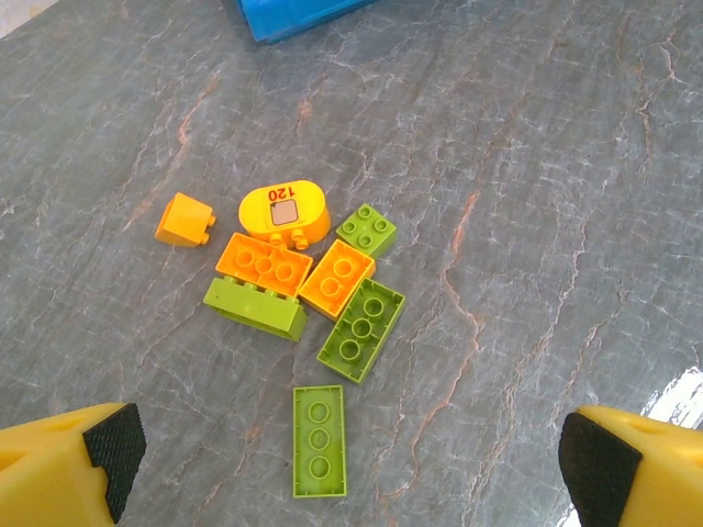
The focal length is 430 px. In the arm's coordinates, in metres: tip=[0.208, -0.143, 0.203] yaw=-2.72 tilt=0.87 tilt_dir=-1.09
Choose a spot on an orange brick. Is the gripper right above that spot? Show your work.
Orange brick: at (279, 269)
Where the gripper would land: (378, 445)
Offset right in the image ≈ -0.065 m
Offset up in the image ≈ 0.115 m
Image right, in the arm's axes = (cos(yaw), sin(yaw)) = (cos(-2.72), sin(-2.72)) = (-0.912, -0.409)
Image up, in the arm's axes = (-sin(yaw), cos(yaw)) = (0.409, -0.912)
Move = offset right · image right + offset up · image up = -0.065 · (-0.912, -0.409) + 0.115 · (0.409, -0.912) = (0.106, -0.078) m
Target = tip + move = (0.208, -0.143) + (0.106, -0.078) = (0.314, -0.221) m
Distance to move = √(0.106² + (-0.078)²) = 0.132 m
Lined up (within 0.02 m)? 0.132 ≥ 0.02, so no
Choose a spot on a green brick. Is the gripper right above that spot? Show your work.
Green brick: at (319, 405)
Where the gripper would land: (378, 445)
Offset right in the image ≈ -0.036 m
Offset up in the image ≈ 0.024 m
Image right, in the arm's axes = (cos(yaw), sin(yaw)) = (cos(-2.72), sin(-2.72)) = (-0.912, -0.409)
Image up, in the arm's axes = (-sin(yaw), cos(yaw)) = (0.409, -0.912)
Move = offset right · image right + offset up · image up = -0.036 · (-0.912, -0.409) + 0.024 · (0.409, -0.912) = (0.043, -0.007) m
Target = tip + move = (0.208, -0.143) + (0.043, -0.007) = (0.251, -0.150) m
Distance to move = √(0.043² + (-0.007)²) = 0.044 m
Lined up (within 0.02 m)? 0.044 ≥ 0.02, so no
